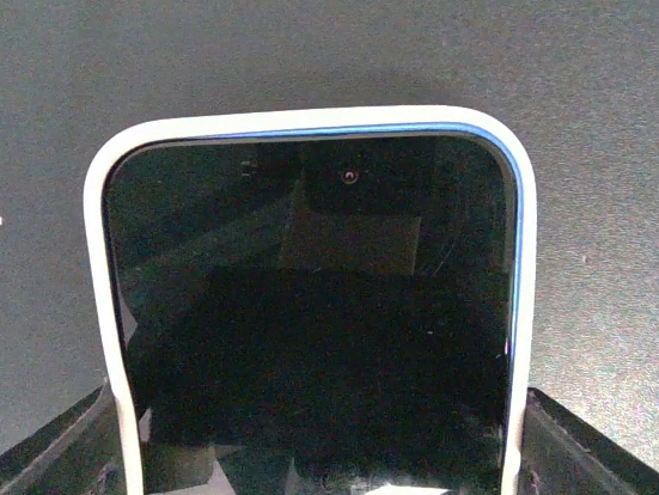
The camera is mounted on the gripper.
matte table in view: Yes
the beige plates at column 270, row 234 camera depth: No beige plates visible
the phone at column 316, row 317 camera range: 8.2 centimetres
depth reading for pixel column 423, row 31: 8.3 centimetres
